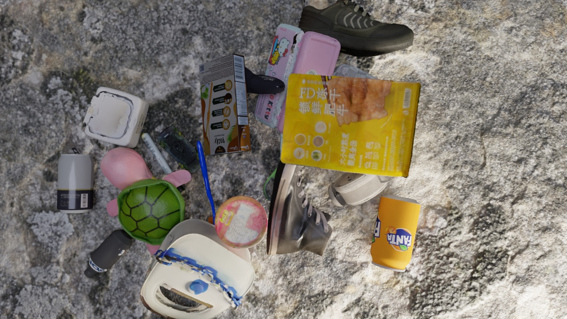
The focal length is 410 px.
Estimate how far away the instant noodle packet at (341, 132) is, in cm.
71.6
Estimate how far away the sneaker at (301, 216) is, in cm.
79.5
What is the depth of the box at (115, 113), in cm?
81.0
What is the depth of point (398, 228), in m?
0.775
